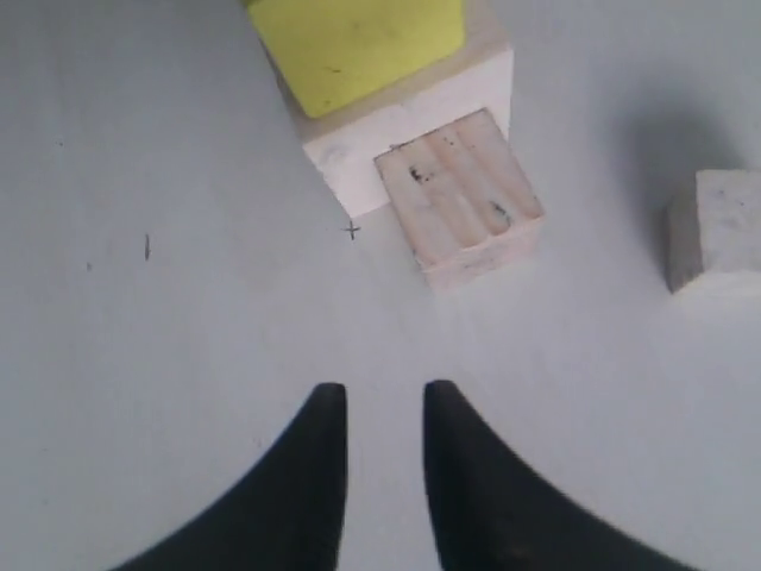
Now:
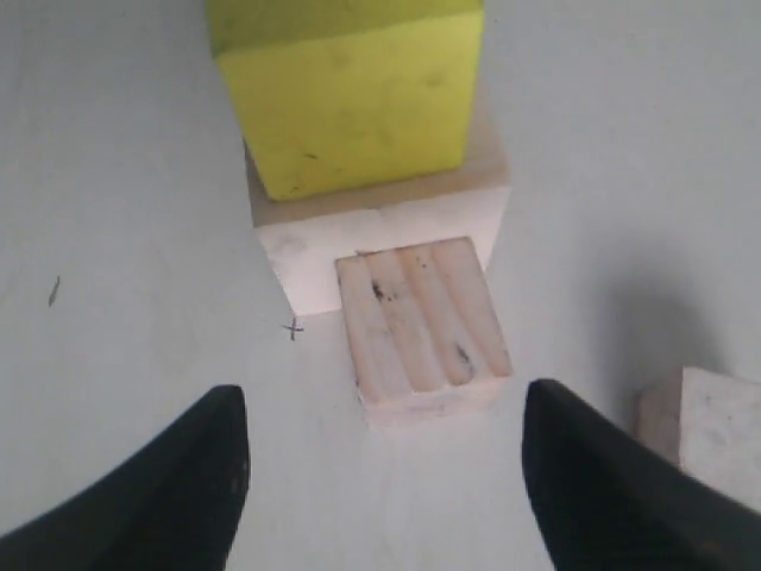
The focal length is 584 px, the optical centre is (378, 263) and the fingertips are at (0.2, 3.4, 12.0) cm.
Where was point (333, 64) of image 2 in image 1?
out of view
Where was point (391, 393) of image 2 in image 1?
[445, 254]
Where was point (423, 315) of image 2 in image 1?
[458, 185]
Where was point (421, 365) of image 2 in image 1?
[465, 225]
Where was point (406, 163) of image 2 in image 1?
[415, 56]
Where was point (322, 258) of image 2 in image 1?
[363, 159]
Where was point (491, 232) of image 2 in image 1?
[505, 98]
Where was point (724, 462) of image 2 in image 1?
[742, 241]
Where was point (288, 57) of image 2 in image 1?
out of view
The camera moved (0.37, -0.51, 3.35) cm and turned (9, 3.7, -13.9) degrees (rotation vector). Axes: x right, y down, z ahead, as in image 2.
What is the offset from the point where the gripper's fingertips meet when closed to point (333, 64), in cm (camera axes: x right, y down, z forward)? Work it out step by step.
Match in image 1: out of view, so can't triangulate
Estimated depth ≈ 13.2 cm
Right of the camera = (x − centre x) × depth / focal length = (333 − 378) × 13.2 / 584 = -1.0 cm
Down from the camera = (y − centre y) × depth / focal length = (64 − 263) × 13.2 / 584 = -4.5 cm
From the fingertips = (right, down, depth) − fingertips = (-1.0, -4.5, 13.2) − (0.2, 3.4, 12.0) = (-1.2, -7.9, 1.2) cm
Between the fingers? no
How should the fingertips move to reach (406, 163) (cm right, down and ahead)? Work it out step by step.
Match in image 1: (415, 56)
Lens distortion: small
Corrected for the turn = (415, 56) rotated by (-9, -3.7, 13.9) degrees = (412, 164)
Shift in x = 412 − 406 = 6 px, too small to triangulate
Estimated depth ≈ 17.1 cm
Right of the camera = (x − centre x) × depth / focal length = (406 − 378) × 17.1 / 584 = 0.8 cm
Down from the camera = (y − centre y) × depth / focal length = (163 − 263) × 17.1 / 584 = -2.9 cm
From the fingertips = (right, down, depth) − fingertips = (0.8, -2.9, 17.1) − (0.2, 3.4, 12.0) = (0.6, -6.3, 5.1) cm
Between the fingers? no
